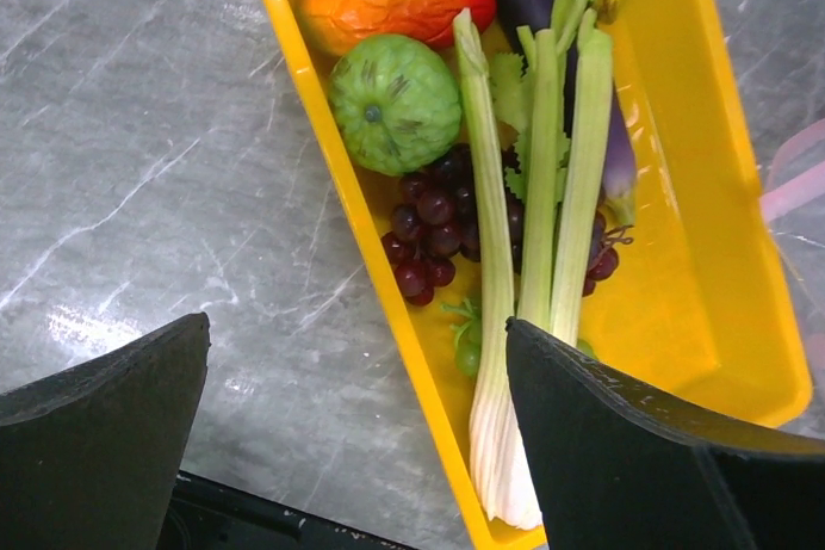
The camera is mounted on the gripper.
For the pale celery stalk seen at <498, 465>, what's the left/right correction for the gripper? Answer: right by 0.078m
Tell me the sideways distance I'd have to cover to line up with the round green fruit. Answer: right by 0.013m
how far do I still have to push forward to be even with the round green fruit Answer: ~0.144m
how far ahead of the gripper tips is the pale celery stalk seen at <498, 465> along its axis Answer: ~0.019m
